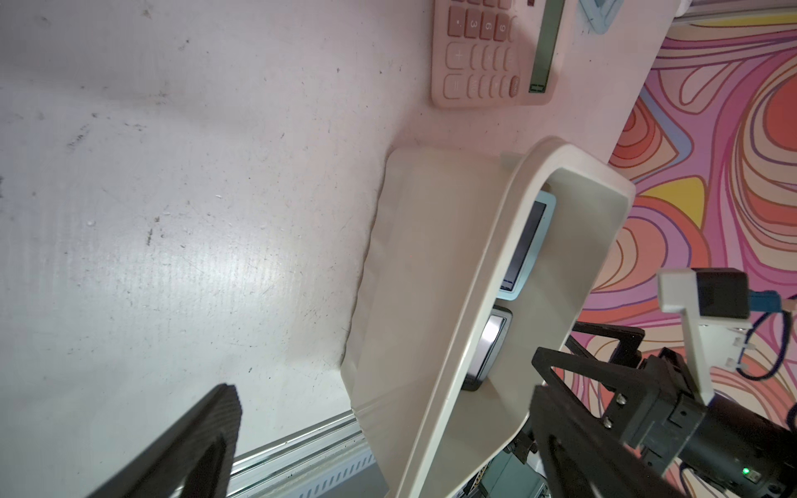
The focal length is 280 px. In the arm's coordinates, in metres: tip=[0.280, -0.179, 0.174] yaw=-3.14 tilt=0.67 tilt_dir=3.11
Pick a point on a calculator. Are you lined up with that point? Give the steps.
Calculator: pixel (499, 42)
Where the gripper would land if it went straight down: (265, 233)
Error right in the picture: about 0.219 m
Error up in the picture: about 0.123 m
Picture right, in the arm's axes = (cos(yaw), sin(yaw)) = (cos(-3.14), sin(-3.14)) = (-1.000, -0.002)
Picture up, in the arm's axes = (-sin(yaw), cos(yaw)) = (0.002, -1.000)
Move = error right * picture right + error up * picture up = 0.219 * (-1.000, -0.002) + 0.123 * (0.002, -1.000) = (-0.219, -0.123) m
Goal = tip + move = (0.280, -0.179) + (-0.219, -0.123) = (0.061, -0.302) m
Length of the move = sqrt((-0.219)^2 + (-0.123)^2) = 0.251 m
Lined up (within 0.02 m)? 0.251 >= 0.02, so no
